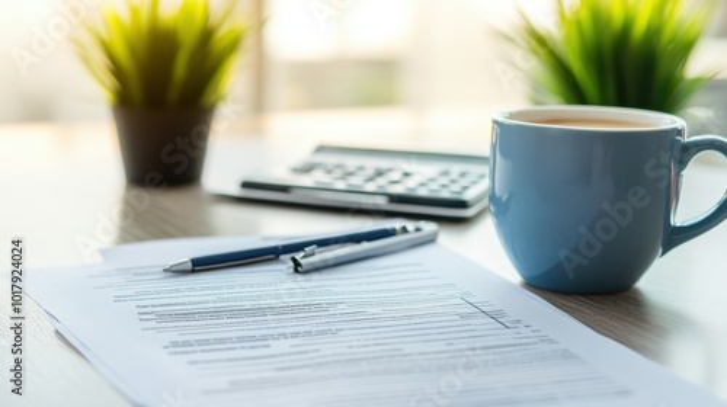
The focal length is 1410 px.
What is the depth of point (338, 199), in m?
0.84
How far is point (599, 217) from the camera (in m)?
0.68
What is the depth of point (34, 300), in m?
0.67
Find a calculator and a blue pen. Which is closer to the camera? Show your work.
Calculator: at (378, 180), depth ≈ 86.2 cm
Blue pen: at (278, 250), depth ≈ 72.9 cm
Depths: 72.9 < 86.2
Closer to the camera: blue pen
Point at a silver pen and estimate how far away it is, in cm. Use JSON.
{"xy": [364, 249], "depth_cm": 73.1}
